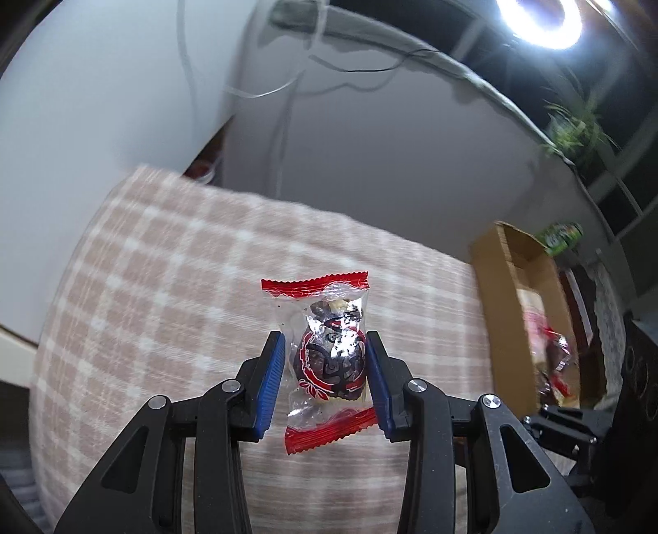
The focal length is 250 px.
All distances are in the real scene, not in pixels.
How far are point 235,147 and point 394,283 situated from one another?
606mm

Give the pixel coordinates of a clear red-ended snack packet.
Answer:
[327,357]

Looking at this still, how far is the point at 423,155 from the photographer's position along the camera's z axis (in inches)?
22.42

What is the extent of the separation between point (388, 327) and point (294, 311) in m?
0.127

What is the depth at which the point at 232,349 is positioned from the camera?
171 mm

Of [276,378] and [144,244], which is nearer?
[276,378]

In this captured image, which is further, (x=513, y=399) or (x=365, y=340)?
(x=513, y=399)

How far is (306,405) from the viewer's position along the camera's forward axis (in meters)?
0.106

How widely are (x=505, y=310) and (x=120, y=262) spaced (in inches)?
15.33

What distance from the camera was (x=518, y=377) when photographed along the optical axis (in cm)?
19.0

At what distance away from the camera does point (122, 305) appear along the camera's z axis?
153 millimetres

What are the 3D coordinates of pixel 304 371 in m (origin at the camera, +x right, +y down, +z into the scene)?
(-0.009, 0.044, 0.105)

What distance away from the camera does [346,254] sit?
0.789 feet

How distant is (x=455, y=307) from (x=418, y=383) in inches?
8.45

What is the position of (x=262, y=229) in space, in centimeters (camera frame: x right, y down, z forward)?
(-5.7, -4.1, 22.6)

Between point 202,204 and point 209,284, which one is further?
point 202,204

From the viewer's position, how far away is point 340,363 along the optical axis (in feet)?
0.339

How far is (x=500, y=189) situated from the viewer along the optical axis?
0.601 metres
